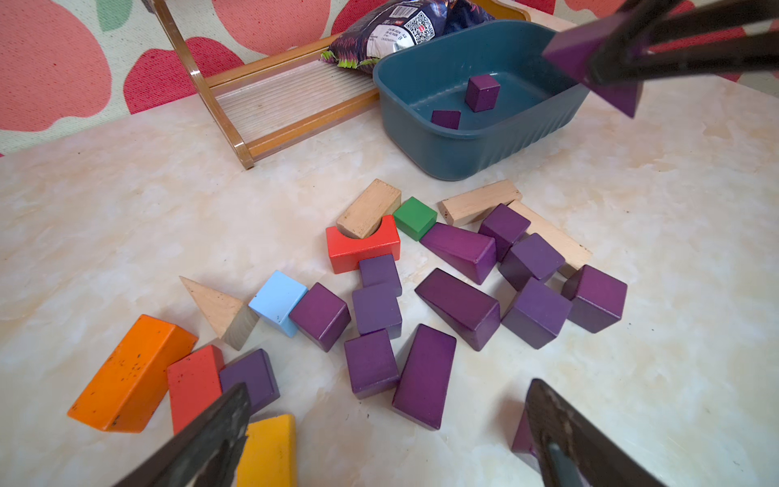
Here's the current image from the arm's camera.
width across the green cube: 0.033 m
distance the yellow block at (x=269, y=464) to the red block at (x=193, y=374): 0.075 m
Distance (the light blue block at (x=282, y=291), the orange block at (x=117, y=403)): 0.105 m
depth at the red block at (x=193, y=374): 0.178 m
